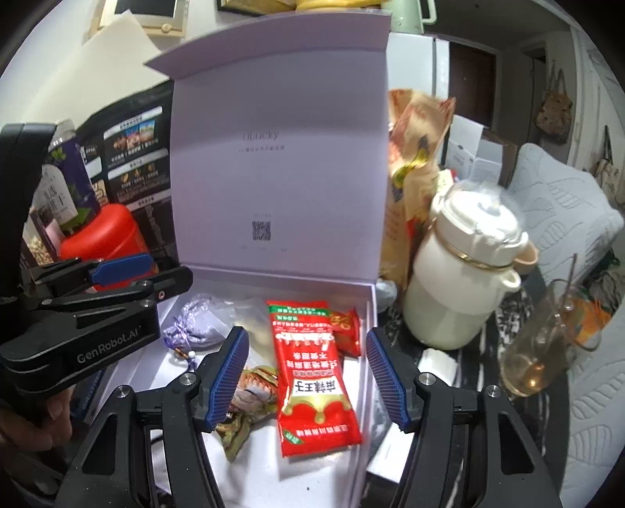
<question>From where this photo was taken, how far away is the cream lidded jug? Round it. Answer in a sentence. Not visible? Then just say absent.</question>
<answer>From the lens, the cream lidded jug is about 0.15 m away.</answer>
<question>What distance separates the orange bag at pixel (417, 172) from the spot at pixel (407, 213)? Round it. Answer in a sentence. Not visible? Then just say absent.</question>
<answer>Between the orange bag at pixel (417, 172) and the spot at pixel (407, 213), the distance is 0.04 m.</answer>
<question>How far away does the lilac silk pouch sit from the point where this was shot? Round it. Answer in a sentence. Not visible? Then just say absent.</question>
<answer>The lilac silk pouch lies at roughly 0.23 m from the camera.</answer>
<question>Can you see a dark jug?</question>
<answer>No</answer>
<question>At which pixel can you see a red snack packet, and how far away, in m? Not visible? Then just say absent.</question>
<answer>(314, 375), 0.16 m</answer>
